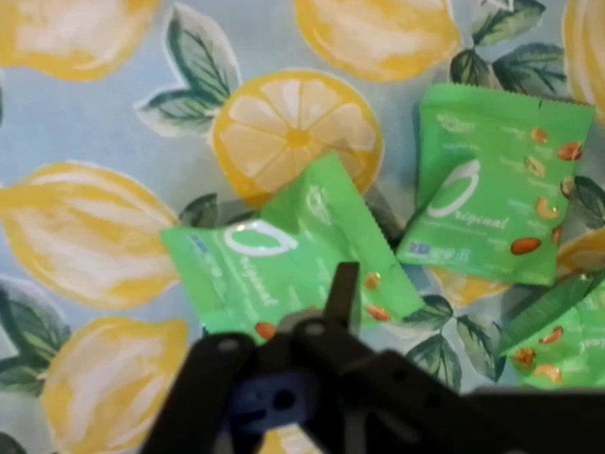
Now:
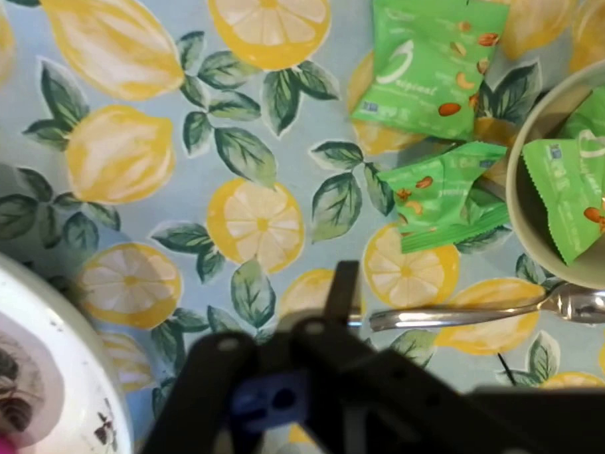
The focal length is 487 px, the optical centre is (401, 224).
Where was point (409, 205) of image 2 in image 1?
[539, 371]
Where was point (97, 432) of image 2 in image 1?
out of view
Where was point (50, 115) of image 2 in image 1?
[15, 351]
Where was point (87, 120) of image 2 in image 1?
[69, 346]
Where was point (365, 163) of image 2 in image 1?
[457, 318]
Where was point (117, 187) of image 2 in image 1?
[120, 428]
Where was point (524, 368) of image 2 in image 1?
out of view
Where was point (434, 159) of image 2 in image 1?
[568, 300]
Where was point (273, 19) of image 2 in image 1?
[307, 161]
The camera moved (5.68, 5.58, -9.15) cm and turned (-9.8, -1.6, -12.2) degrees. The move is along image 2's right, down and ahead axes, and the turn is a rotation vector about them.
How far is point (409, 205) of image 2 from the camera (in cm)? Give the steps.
Same point in image 1: (539, 371)
Lens distortion: small
With the camera's turn undone = (539, 371) rotated by (9.8, 1.6, 12.2) degrees = (523, 311)
Shift in x = 523 − 409 = 114 px
Pixels from centre = 523 − 401 = 122 px
Depth = (focal length × move right − pixels from centre × move ahead) ÷ shift = (487 × 5.68 − 122 × (-9.15)) ÷ 114 = (2766.16 − (-1116.3)) ÷ 114 = 3882.46 ÷ 114 = 34.1 cm
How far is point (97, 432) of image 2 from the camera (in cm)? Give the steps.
Same point in image 1: out of view, so can't triangulate
Estimated depth ≈ 41.3 cm
